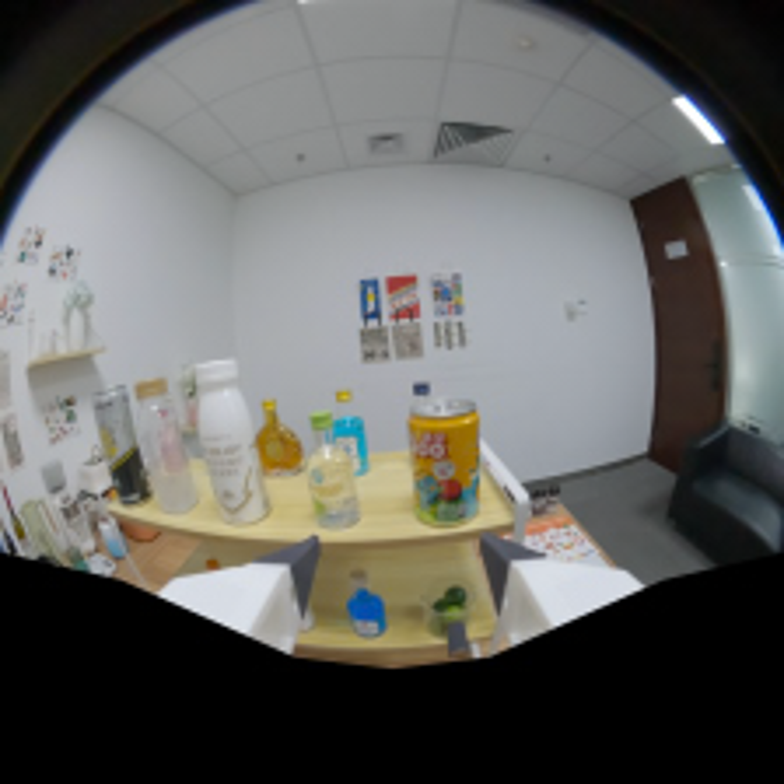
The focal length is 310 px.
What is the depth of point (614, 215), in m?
1.792
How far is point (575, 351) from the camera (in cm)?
201.7
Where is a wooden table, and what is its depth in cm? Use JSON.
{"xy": [376, 519], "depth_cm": 24.8}
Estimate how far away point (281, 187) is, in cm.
181.3
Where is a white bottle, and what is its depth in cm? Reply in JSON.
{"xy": [229, 446], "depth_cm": 22.7}
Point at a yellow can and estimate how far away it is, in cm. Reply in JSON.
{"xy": [446, 463], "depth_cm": 21.4}
